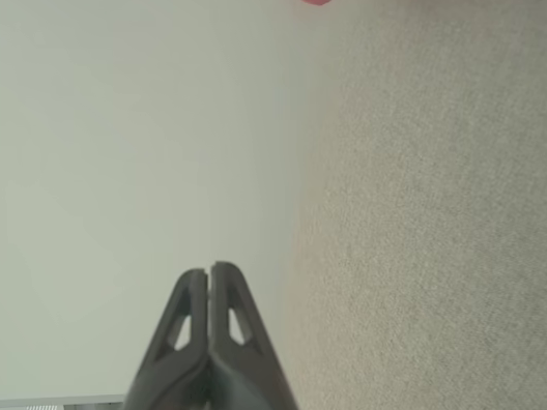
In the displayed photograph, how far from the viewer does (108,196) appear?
840mm

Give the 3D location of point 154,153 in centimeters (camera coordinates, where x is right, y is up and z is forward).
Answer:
(-19.5, 8.4, 82.5)

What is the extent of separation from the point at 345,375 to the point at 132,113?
57.5 centimetres

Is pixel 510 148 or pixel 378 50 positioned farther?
pixel 378 50

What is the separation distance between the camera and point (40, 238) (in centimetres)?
85.2

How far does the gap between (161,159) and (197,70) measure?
0.155 meters

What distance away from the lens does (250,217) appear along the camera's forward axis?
3.005ft

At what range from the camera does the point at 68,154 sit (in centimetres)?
79.3

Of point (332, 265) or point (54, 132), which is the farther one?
point (54, 132)

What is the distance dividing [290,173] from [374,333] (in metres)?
0.599

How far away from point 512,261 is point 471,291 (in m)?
0.026

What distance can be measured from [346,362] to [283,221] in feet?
1.929

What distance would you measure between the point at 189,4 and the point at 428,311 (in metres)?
0.618

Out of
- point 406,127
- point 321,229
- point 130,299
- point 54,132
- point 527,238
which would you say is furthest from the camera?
point 130,299

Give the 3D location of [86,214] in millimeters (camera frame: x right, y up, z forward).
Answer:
(-323, -17, 848)

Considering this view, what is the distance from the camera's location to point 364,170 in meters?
0.318

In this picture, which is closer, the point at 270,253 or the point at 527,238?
the point at 527,238

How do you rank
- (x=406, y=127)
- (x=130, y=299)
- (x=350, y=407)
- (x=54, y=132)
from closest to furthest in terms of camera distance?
1. (x=406, y=127)
2. (x=350, y=407)
3. (x=54, y=132)
4. (x=130, y=299)

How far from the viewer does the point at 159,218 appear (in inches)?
34.71

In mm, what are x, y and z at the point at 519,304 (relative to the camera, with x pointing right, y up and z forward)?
(89, -37, 196)

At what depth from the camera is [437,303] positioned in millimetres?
241

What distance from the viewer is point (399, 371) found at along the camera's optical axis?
276mm

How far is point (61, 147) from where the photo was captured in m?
0.786
